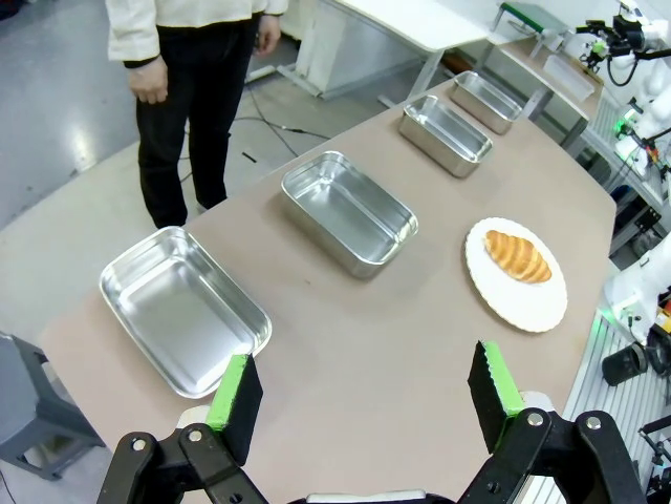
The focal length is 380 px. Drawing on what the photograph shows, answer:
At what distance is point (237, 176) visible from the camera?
1.730 metres

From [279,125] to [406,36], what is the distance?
3.502ft

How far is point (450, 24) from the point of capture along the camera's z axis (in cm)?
127.3

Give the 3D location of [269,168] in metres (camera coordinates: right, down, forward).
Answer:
(-0.320, -0.435, 1.808)

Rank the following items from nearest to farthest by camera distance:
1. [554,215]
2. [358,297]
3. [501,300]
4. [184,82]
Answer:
[358,297], [501,300], [554,215], [184,82]

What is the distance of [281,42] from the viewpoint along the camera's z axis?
250.9 centimetres

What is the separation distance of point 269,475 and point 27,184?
1.862 meters

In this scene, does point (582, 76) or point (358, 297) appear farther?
point (582, 76)

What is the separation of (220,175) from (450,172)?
3.201 ft

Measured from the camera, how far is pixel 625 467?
0.064 meters

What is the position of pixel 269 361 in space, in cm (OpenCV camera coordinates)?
(-7.7, 12.2, 43.0)

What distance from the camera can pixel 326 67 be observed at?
6.939 ft

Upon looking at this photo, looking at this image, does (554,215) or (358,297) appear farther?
(554,215)

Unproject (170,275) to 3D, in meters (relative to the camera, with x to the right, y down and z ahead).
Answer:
(-0.206, 0.022, 0.445)

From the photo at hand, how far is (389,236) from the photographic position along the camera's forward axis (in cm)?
57.6

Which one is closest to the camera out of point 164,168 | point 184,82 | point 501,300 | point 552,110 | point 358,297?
point 358,297

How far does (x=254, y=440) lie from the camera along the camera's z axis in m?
0.377

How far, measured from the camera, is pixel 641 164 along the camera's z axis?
141.9 cm

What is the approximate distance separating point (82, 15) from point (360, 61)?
246.6 centimetres

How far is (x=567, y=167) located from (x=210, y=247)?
3.052 feet

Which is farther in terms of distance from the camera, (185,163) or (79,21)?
(79,21)

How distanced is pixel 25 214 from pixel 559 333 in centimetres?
198.1

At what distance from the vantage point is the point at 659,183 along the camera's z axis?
1.467 meters
